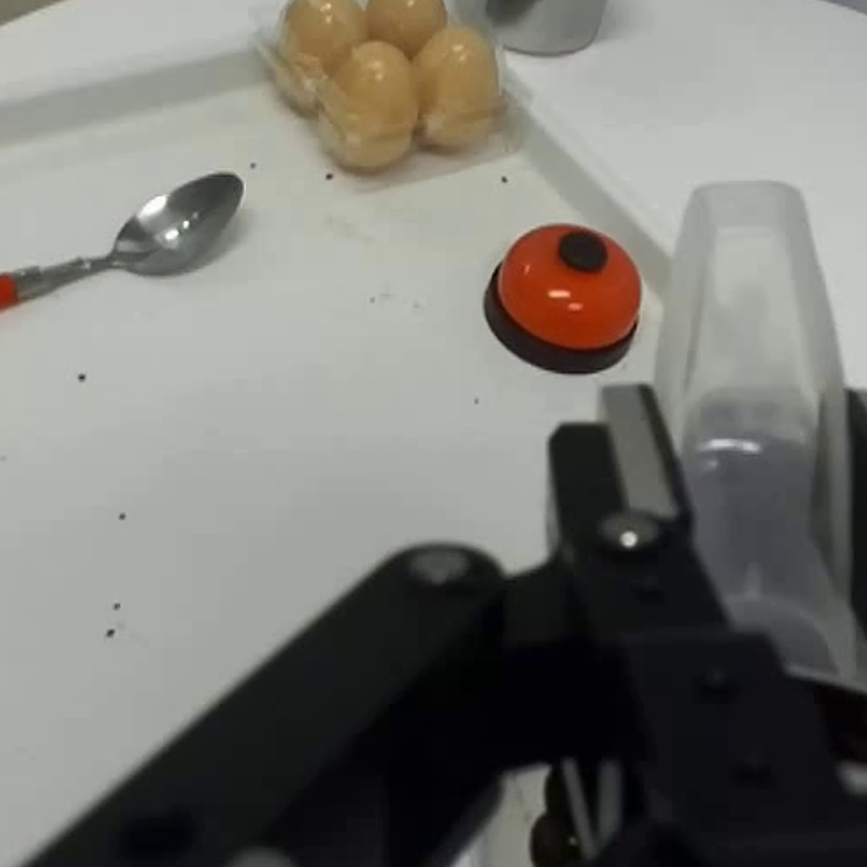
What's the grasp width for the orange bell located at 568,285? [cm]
6.6
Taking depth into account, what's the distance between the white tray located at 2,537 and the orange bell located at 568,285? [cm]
24.5
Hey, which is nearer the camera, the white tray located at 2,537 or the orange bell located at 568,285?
white tray
